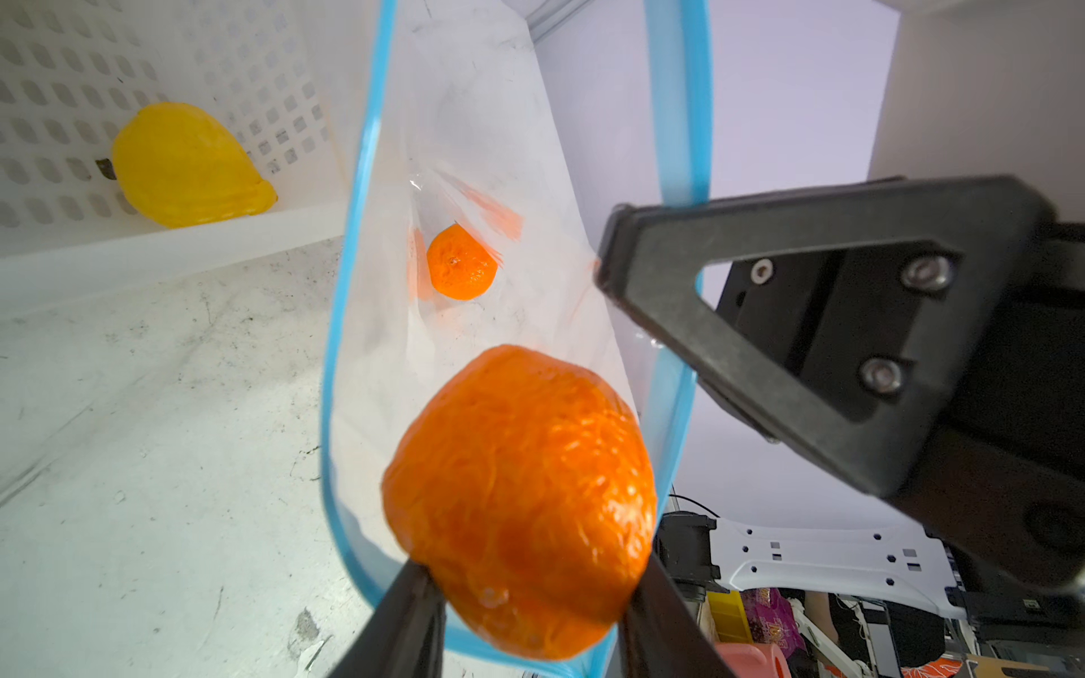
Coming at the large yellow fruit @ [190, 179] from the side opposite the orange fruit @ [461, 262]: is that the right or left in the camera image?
left

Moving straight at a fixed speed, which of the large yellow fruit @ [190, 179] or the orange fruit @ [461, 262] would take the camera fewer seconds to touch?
the large yellow fruit

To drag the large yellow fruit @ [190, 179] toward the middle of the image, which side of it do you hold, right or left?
right

